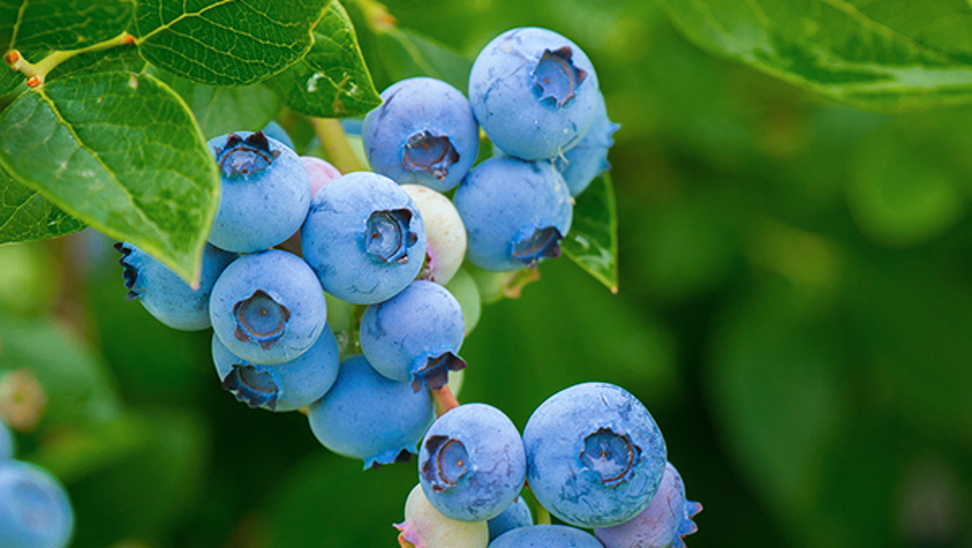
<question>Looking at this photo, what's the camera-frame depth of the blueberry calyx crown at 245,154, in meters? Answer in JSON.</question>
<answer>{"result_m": 0.145}</answer>
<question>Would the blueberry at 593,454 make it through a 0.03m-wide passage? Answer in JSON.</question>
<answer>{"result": true}</answer>
